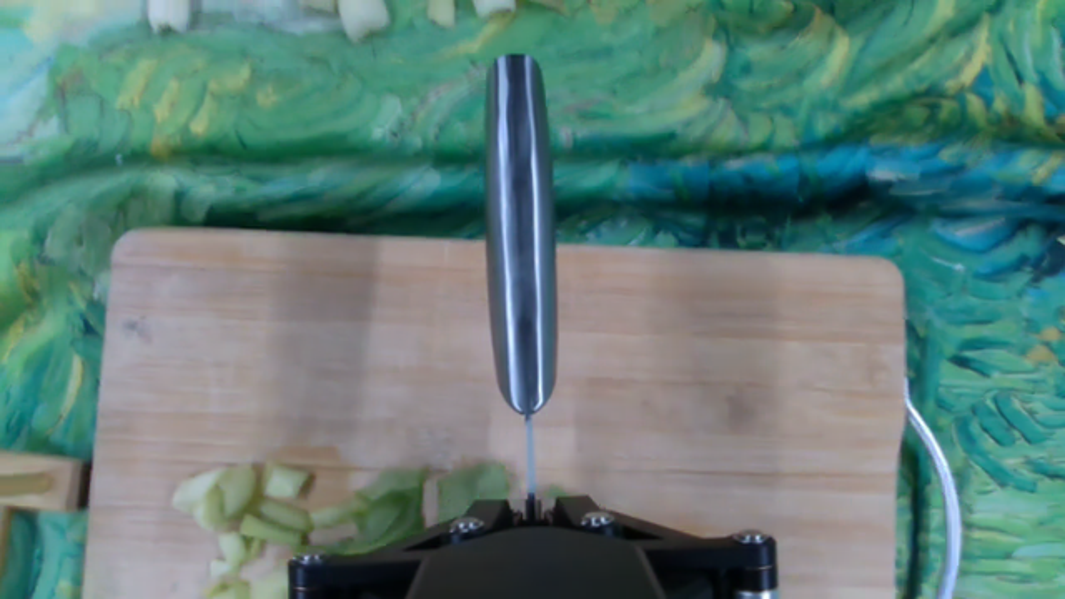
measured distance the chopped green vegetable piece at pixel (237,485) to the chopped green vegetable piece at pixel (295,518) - 0.03m
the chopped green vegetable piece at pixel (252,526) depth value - 0.31m
